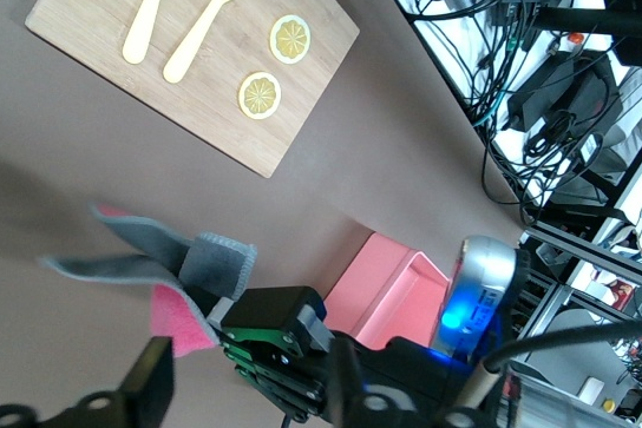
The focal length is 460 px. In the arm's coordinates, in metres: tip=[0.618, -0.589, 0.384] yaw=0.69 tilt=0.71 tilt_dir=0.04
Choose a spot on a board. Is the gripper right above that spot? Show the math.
Board: pixel (99, 19)
Going straight down, the gripper lands at: (48, 103)
Error right in the picture: about 0.062 m
Error up in the picture: about 0.072 m
Picture right, in the arm's axes = (cos(yaw), sin(yaw)) = (cos(0.69), sin(0.69)) = (0.771, 0.637)
Picture up, in the arm's axes = (-sin(yaw), cos(yaw)) = (-0.637, 0.771)
Move = error right * picture right + error up * picture up = 0.062 * (0.771, 0.637) + 0.072 * (-0.637, 0.771) = (0.002, 0.095) m
New position = tip + move = (0.618, -0.589) + (0.002, 0.095) = (0.620, -0.494) m
Distance to move = sqrt(0.002^2 + 0.095^2) = 0.095 m
Lined up (within 0.02 m)? 0.095 >= 0.02, so no
